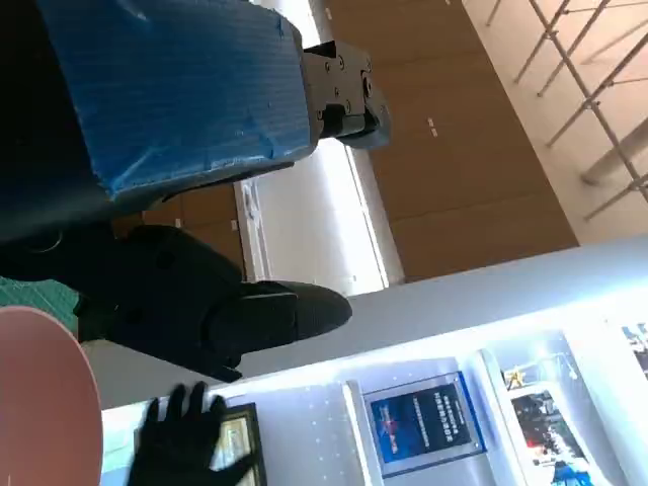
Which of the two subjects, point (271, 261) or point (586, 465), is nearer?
point (586, 465)

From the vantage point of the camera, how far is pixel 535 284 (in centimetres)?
101.3

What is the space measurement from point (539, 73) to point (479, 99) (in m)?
0.646

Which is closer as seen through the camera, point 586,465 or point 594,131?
point 586,465

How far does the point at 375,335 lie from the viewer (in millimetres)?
955

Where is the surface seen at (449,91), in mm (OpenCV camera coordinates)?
(715, -871, 2236)

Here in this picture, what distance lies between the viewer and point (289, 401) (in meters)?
1.101

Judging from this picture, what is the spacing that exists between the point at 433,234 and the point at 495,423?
3.398 ft

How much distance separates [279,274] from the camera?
198.5 centimetres

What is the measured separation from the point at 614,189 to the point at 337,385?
6.659 ft

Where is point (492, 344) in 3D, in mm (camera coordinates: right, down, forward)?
(483, 282, 1125)

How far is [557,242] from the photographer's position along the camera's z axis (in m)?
1.904

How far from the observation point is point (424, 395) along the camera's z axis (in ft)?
3.479

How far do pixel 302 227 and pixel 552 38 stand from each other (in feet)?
6.867

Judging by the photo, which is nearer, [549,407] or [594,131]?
[549,407]

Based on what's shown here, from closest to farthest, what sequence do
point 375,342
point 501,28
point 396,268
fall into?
1. point 375,342
2. point 396,268
3. point 501,28

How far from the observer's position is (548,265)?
40.76 inches

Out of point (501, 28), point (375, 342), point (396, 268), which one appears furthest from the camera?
point (501, 28)

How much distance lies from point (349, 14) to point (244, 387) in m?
2.349

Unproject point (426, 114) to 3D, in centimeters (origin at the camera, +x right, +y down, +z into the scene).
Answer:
(57.1, -71.7, 217.3)

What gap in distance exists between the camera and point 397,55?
233.7 centimetres

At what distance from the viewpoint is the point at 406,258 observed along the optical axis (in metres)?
1.878

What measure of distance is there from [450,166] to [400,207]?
359 mm
